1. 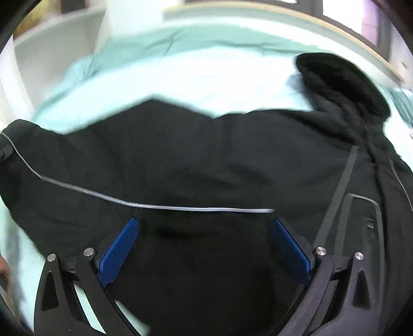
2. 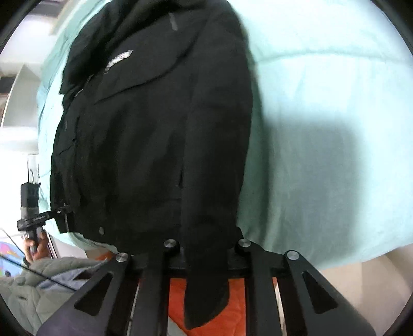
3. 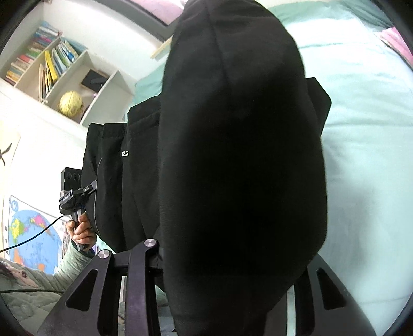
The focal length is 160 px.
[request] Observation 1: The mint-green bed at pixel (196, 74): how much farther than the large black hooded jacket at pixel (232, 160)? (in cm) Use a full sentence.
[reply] The difference in camera distance, the mint-green bed at pixel (196, 74) minus the large black hooded jacket at pixel (232, 160), is 15 centimetres.
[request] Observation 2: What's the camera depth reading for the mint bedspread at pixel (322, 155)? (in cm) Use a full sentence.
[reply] In camera coordinates, the mint bedspread at pixel (322, 155) has a depth of 11 centimetres.
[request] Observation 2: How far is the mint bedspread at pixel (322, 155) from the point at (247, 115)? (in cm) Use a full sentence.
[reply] The distance separating the mint bedspread at pixel (322, 155) and the point at (247, 115) is roughly 7 centimetres.
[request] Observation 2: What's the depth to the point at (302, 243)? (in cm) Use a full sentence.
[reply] The distance between the lens and the point at (302, 243) is 12 centimetres.
